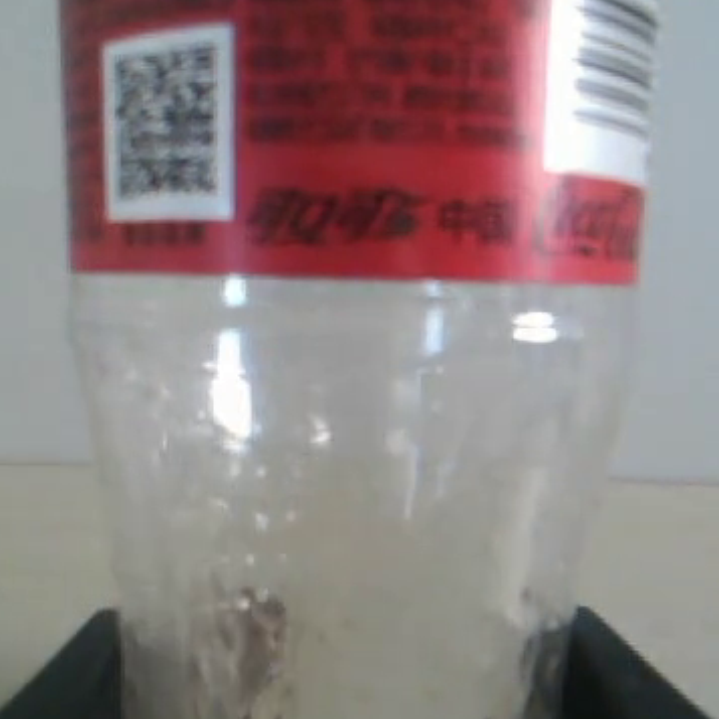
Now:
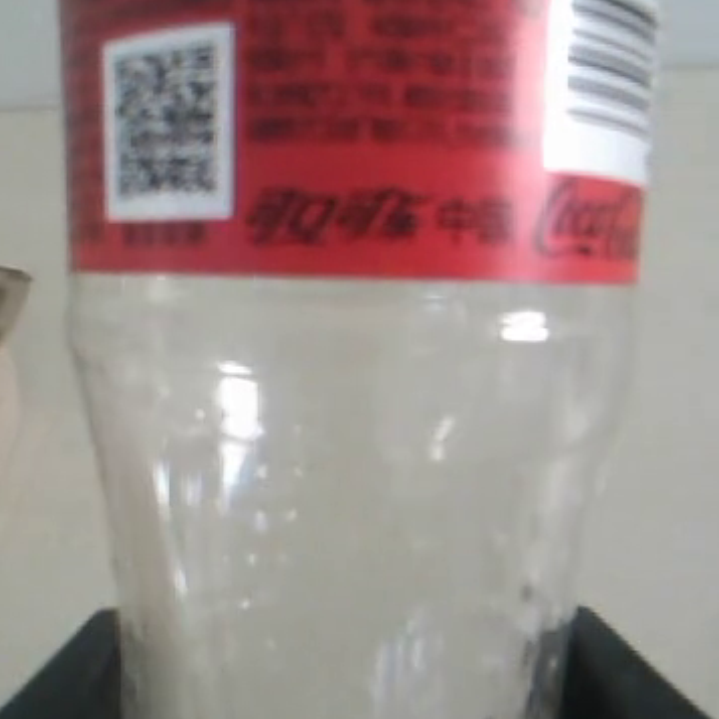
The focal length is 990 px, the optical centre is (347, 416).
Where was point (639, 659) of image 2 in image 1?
on the gripper
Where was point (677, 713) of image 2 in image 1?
on the gripper
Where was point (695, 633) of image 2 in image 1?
out of view
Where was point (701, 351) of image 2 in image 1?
out of view
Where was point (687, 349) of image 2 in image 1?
out of view
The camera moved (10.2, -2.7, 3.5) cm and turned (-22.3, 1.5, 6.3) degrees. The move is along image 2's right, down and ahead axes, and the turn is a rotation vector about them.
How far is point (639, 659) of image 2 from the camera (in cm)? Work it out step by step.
Same point in image 1: it moves with the camera, so can't triangulate
Depth ≈ 10.3 cm
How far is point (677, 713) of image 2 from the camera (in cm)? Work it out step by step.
Same point in image 1: it moves with the camera, so can't triangulate
Depth ≈ 9.1 cm
